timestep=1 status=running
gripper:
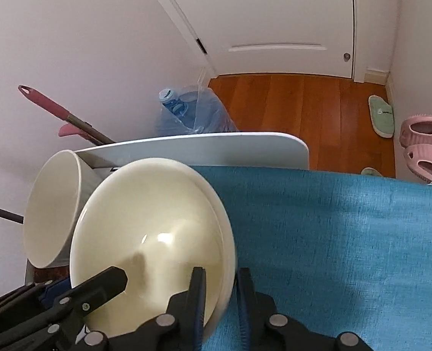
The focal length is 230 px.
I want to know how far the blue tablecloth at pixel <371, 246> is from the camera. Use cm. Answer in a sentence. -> That's 12.2 centimetres.
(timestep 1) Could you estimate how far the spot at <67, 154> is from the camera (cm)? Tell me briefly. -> About 20.4 centimetres from the camera.
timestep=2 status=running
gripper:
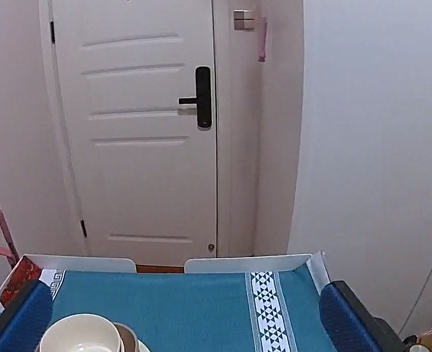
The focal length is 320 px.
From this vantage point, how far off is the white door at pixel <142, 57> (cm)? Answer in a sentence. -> That's 141.0 centimetres.
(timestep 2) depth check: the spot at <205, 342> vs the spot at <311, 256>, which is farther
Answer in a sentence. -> My answer is the spot at <311, 256>.
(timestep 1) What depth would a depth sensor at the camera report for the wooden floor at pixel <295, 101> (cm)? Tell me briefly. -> About 111.3 centimetres from the camera.
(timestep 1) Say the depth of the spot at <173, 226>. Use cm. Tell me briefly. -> Estimated at 16.2 centimetres.
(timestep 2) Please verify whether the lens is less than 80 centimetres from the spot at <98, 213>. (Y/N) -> N
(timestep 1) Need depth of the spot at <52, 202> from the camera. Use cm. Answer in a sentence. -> Its depth is about 21.4 centimetres.
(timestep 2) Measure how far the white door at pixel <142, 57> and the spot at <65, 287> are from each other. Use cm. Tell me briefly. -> 114.2 centimetres or so.
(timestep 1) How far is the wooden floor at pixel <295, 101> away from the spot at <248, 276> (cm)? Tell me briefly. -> Roughly 116.6 centimetres.
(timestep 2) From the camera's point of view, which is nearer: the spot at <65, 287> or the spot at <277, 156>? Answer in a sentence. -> Pretty sure it's the spot at <65, 287>.
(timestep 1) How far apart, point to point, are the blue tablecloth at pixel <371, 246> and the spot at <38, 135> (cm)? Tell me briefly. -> About 76.0 centimetres.
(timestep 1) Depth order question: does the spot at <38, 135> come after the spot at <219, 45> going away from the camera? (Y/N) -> N
